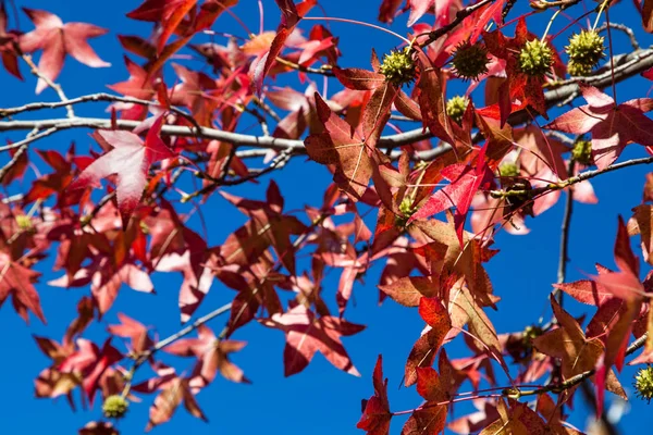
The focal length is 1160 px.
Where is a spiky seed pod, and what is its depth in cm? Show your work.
Position in the image: (584, 52)
Edges: (574, 74), (594, 30)
Apparent size = √((594 − 574)² + (74 − 30)²) = 48 px
Real size ≈ 3.4 cm
Depth = focal length × real size / apparent size = 1160 × 3.4 / 48 = 82.2 cm
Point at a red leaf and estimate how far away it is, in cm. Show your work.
Position in the image: (125, 164)
Edges: (73, 189), (162, 116)
Apparent size = √((162 − 73)² + (189 − 116)²) = 115 px
Real size ≈ 8.3 cm
Depth = focal length × real size / apparent size = 1160 × 8.3 / 115 = 83.7 cm
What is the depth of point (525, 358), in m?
1.15
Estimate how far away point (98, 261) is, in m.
1.11
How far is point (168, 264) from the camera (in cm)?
105.0
